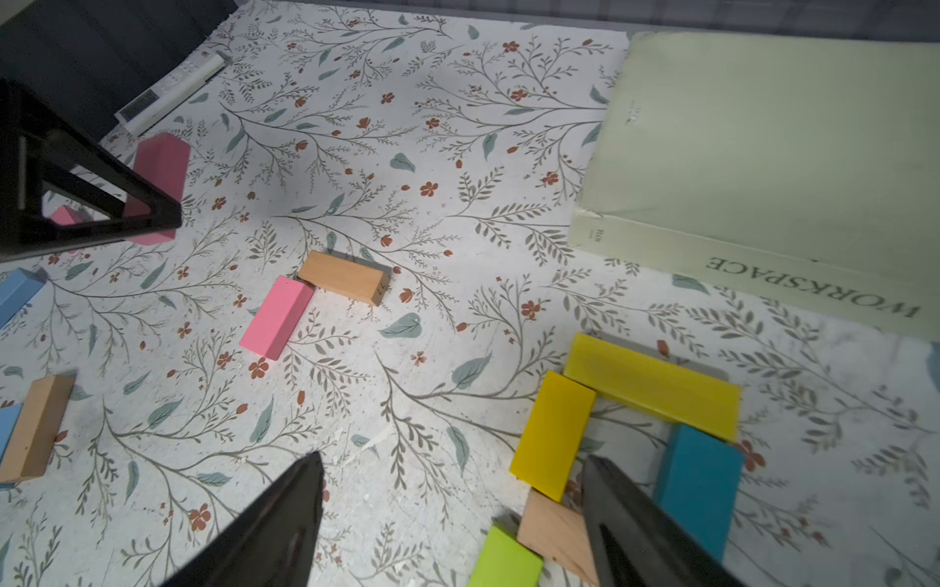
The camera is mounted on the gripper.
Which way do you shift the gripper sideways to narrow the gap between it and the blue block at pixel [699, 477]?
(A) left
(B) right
B
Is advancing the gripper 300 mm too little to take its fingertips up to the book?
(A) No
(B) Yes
A
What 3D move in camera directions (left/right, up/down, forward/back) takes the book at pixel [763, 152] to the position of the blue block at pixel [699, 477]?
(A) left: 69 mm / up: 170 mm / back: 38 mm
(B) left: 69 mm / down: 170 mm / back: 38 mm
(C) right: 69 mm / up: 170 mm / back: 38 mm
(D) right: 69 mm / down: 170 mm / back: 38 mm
B
